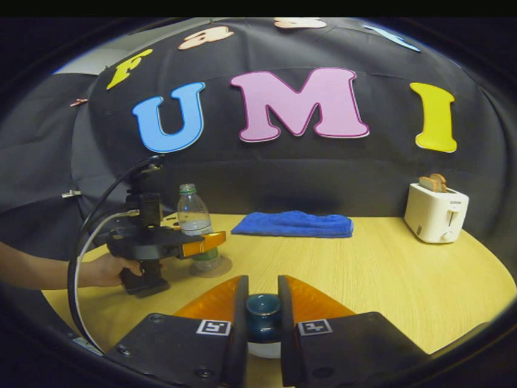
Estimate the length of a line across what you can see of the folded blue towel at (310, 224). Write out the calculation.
True span ~ 36.5 cm
Edges: (240, 222), (353, 226)
Span in pixels = sqrt((353 - 240)**2 + (226 - 222)**2) = 113 px
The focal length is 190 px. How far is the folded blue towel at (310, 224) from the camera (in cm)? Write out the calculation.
Distance = focal length * true span / span in pixels = 190 * 36.5 / 113 = 61.4 cm
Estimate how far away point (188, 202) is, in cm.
34.3
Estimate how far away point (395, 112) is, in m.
0.408
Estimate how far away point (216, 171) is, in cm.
64.7
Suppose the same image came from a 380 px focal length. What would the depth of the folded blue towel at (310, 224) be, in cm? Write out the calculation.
Distance = focal length * true span / span in pixels = 380 * 36.5 / 113 = 122.7 cm
